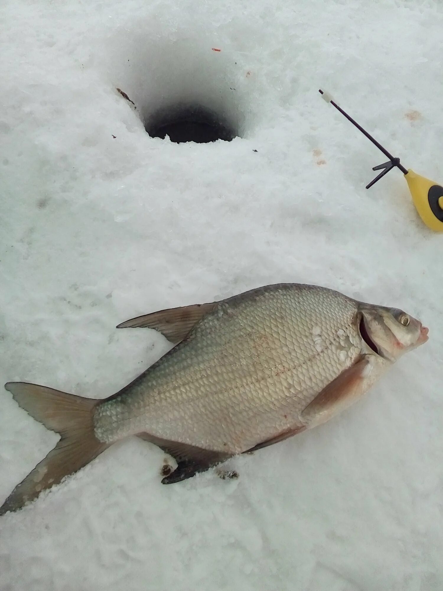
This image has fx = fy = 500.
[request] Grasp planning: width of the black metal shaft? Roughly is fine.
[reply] 5 millimeters.
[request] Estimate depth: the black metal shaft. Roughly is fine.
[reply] 628 millimeters.
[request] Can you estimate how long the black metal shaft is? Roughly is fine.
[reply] 150 millimeters.
